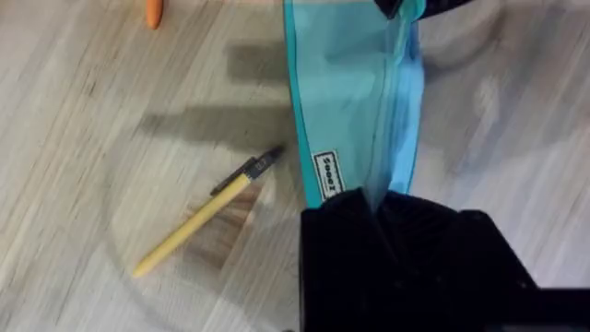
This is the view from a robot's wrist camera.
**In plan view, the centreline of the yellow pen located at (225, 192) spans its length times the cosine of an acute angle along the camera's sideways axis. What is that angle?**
41 deg

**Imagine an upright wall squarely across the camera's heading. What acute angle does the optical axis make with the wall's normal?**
84 deg

